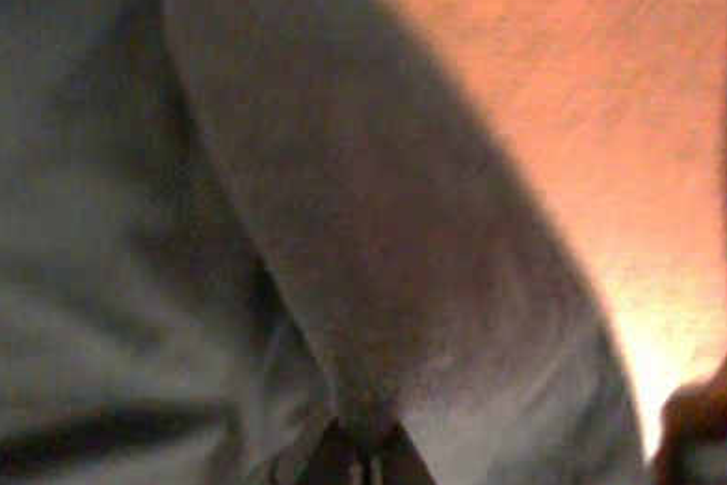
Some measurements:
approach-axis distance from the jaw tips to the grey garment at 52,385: 8.3 centimetres.
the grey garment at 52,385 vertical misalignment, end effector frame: 5.6 centimetres down.
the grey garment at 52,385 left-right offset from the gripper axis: 10.1 centimetres left.
